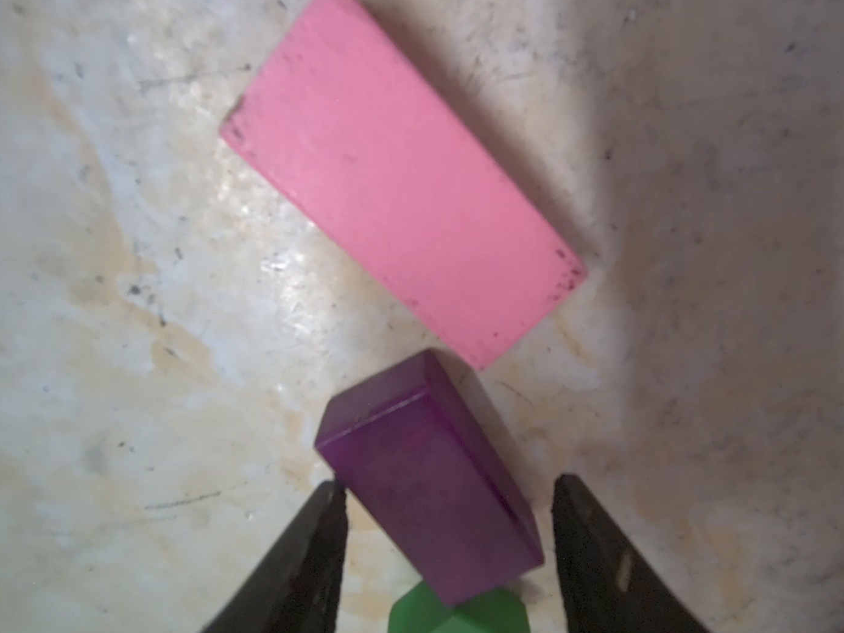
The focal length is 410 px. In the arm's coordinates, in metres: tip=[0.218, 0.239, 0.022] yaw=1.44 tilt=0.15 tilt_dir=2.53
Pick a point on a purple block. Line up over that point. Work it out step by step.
Purple block: at (411, 457)
Going straight down, the gripper lands at: (444, 510)
Offset right in the picture ≈ -0.007 m
Offset up in the picture ≈ 0.015 m
Picture right, in the arm's axes = (cos(yaw), sin(yaw)) = (cos(1.44), sin(1.44)) = (0.130, 0.991)
Picture up, in the arm's axes = (-sin(yaw), cos(yaw)) = (-0.991, 0.130)
Move = offset right × picture right + offset up × picture up = -0.007 × (0.130, 0.991) + 0.015 × (-0.991, 0.130) = (-0.016, -0.005) m
Target = tip + move = (0.218, 0.239) + (-0.016, -0.005) = (0.202, 0.234) m
Length of the move = √((-0.016)² + (-0.005)²) = 0.017 m
Lined up to begin with (within 0.02 m)? 0.017 < 0.02, so yes
